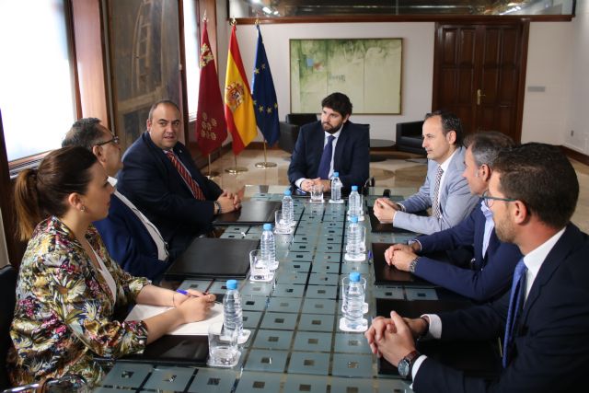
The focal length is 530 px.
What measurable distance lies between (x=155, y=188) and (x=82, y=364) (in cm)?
166

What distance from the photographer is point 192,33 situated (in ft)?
27.1

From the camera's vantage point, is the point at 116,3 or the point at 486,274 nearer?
the point at 486,274

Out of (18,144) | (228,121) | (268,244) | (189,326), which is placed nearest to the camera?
(189,326)

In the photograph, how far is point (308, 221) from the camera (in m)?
2.81

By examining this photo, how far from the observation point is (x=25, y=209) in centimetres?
164

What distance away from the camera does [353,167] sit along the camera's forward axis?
13.3 feet

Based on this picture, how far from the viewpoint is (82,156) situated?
1702 millimetres

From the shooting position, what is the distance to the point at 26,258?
1548mm

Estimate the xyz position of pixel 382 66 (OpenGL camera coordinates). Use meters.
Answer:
(1.57, 2.31, -9.52)

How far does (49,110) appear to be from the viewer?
437cm

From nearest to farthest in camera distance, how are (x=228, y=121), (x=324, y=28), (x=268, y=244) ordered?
(x=268, y=244), (x=228, y=121), (x=324, y=28)

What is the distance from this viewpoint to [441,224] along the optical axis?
260 cm

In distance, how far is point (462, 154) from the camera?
2.81 m

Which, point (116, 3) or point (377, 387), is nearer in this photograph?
point (377, 387)

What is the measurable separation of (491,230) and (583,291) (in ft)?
2.62

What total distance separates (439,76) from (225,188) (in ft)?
15.4

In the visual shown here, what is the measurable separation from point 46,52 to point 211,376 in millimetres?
3781

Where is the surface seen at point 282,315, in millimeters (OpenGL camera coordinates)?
(-40, -382, -1718)

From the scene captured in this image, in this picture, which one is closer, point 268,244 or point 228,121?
point 268,244

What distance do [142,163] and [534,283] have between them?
236cm

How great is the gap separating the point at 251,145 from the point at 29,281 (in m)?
8.69

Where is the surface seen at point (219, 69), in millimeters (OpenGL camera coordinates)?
(-1315, 2226, -9367)
